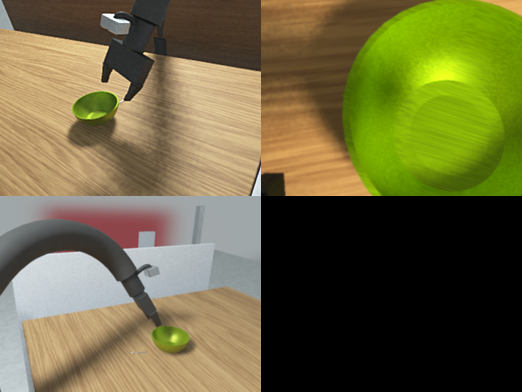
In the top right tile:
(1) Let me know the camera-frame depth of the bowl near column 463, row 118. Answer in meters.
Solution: 0.232 m
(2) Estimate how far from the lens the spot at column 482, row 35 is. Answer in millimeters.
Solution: 222 mm
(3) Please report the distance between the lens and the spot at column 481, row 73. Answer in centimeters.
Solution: 23.4 cm
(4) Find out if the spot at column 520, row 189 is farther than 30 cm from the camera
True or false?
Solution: false
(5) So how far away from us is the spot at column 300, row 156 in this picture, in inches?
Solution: 8.7 in
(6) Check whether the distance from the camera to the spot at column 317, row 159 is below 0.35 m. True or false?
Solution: true
